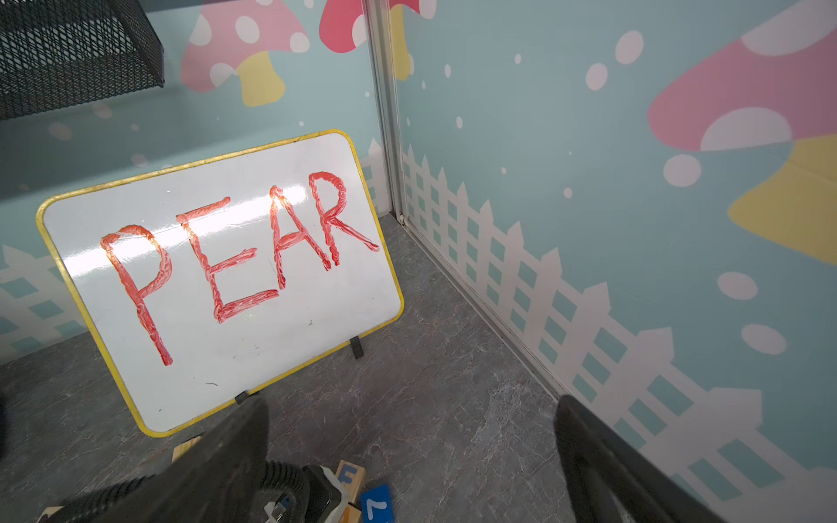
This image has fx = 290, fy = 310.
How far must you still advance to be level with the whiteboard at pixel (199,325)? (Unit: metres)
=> 0.225 m
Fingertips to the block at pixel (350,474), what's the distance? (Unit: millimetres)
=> 297 mm
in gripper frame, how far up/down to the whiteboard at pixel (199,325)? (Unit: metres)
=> 0.150 m down
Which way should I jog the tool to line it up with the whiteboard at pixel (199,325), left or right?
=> left
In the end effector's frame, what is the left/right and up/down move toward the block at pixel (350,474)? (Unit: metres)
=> 0.069 m left; 0.261 m down
